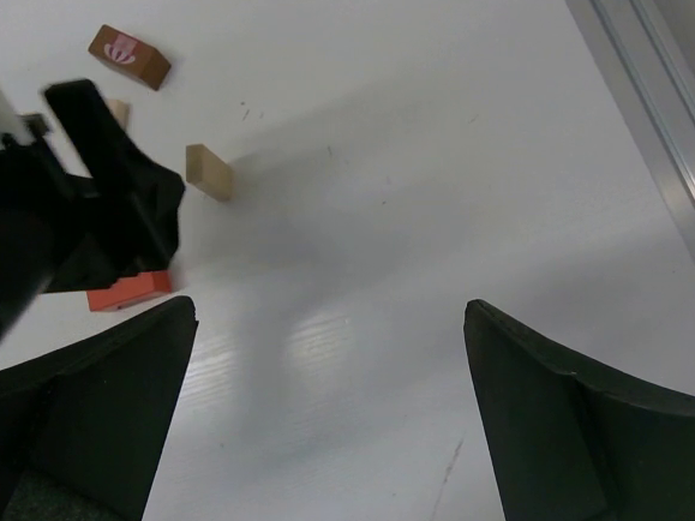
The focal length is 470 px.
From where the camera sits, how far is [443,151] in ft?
1.285

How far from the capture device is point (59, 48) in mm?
448

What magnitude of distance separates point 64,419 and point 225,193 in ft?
1.077

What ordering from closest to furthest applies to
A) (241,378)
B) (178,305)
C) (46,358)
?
(46,358) < (178,305) < (241,378)

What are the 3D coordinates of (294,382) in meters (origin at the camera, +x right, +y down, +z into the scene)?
(-0.043, 0.098, 0.383)

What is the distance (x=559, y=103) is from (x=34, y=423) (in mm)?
414

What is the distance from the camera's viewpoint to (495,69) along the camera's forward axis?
39.5cm

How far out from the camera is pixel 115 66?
1.346 feet

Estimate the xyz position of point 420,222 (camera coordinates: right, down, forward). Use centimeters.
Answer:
(6.0, -3.1, 38.7)

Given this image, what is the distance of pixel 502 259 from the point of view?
37.5cm

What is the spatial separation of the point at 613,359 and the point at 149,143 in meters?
0.429

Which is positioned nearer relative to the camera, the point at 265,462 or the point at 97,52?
the point at 265,462

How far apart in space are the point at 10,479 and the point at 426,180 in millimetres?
355

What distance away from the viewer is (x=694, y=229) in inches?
14.34

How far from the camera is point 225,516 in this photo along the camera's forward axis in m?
0.377

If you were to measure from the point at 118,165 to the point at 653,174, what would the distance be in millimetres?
385

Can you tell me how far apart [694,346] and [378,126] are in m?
0.298

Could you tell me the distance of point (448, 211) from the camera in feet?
1.264

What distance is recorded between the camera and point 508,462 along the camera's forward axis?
0.110 m

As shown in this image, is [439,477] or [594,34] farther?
[594,34]

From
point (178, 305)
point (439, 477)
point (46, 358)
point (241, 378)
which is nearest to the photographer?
point (46, 358)

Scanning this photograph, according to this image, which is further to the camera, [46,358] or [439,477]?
[439,477]

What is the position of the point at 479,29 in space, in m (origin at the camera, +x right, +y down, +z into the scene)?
(0.114, -0.200, 0.401)
